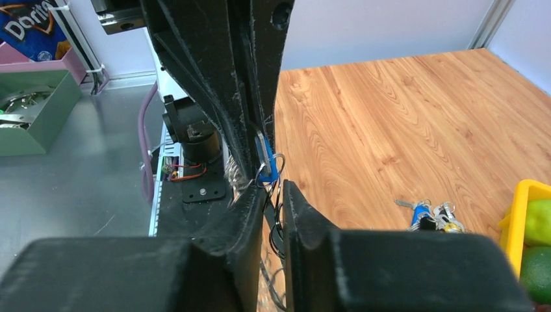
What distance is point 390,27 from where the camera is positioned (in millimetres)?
711

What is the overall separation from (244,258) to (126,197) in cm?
46.0

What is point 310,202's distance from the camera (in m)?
0.45

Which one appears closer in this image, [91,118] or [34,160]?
[34,160]

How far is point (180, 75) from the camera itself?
0.446ft

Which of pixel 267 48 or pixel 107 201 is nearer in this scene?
pixel 267 48

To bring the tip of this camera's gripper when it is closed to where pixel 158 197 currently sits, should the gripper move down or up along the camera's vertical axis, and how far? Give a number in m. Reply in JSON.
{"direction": "down", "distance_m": 0.054}

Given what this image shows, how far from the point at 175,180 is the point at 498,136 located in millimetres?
611

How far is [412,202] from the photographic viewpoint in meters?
0.45

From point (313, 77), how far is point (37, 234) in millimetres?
611

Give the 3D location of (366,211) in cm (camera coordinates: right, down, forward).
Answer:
(14.7, 9.0, 43.7)

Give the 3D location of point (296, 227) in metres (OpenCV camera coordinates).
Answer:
(0.007, 0.022, 0.085)

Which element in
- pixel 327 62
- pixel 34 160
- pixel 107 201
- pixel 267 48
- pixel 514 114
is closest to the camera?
pixel 267 48

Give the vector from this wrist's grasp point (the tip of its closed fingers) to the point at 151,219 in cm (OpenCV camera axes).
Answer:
(-18.3, 8.3, 28.3)

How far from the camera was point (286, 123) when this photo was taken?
0.57 m

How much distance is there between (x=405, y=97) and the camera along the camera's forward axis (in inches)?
24.37

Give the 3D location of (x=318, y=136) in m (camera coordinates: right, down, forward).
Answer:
(0.090, -0.034, 0.545)

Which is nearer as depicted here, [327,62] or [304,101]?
[304,101]

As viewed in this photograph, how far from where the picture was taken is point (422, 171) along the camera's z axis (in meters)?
0.48

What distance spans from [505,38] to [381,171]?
578 millimetres

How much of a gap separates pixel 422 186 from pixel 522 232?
0.464 feet

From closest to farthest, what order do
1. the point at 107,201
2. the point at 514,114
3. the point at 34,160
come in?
the point at 107,201, the point at 34,160, the point at 514,114

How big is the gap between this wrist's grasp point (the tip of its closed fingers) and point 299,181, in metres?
0.34

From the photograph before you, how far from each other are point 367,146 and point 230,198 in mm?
271

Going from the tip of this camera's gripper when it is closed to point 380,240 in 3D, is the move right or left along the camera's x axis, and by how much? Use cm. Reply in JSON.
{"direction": "right", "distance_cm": 1.9}

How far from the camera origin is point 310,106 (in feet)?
1.99

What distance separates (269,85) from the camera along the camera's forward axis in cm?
11.0
